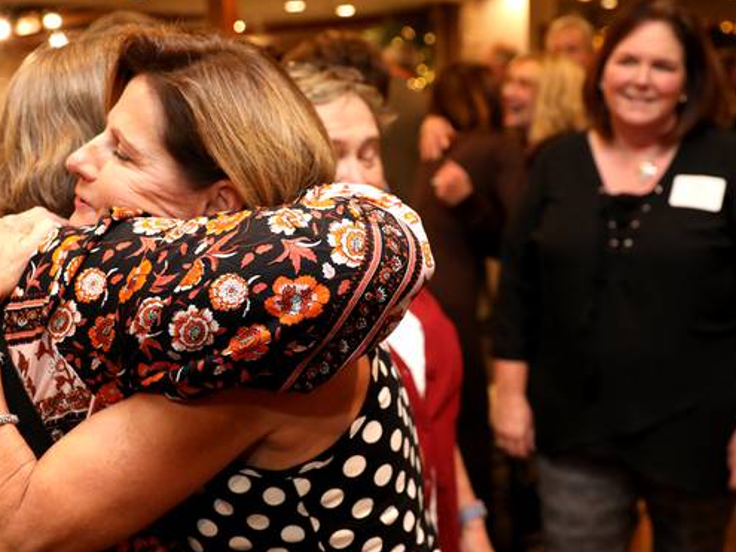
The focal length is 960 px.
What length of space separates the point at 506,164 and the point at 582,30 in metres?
1.67

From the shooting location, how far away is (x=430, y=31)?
1475 cm

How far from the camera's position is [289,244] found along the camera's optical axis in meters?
0.80

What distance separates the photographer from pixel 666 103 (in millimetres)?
2245

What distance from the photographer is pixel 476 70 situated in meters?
3.77

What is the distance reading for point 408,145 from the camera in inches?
118

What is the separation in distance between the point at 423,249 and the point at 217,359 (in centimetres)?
23

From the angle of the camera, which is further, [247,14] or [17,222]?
[247,14]

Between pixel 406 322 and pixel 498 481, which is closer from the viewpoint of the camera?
pixel 406 322

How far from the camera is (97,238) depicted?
875mm

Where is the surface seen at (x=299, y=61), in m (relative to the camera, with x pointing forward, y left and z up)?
(2.06, 0.15, 0.46)

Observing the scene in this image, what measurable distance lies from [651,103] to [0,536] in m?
1.81

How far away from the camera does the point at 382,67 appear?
7.69 feet

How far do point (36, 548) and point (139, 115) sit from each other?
46 centimetres

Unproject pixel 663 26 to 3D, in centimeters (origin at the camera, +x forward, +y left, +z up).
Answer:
(229, -68, 57)

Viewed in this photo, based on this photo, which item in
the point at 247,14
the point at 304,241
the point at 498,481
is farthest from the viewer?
the point at 247,14

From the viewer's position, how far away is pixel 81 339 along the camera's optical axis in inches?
33.4

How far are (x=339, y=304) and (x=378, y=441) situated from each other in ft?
0.87

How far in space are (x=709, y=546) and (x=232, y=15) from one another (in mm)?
7789

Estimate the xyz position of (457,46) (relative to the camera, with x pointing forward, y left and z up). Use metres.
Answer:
(13.85, -1.25, 3.24)

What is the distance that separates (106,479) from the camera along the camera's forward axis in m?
0.87

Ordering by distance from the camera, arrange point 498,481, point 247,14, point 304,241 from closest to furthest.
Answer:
point 304,241 → point 498,481 → point 247,14

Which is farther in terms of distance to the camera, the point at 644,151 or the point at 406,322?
the point at 644,151
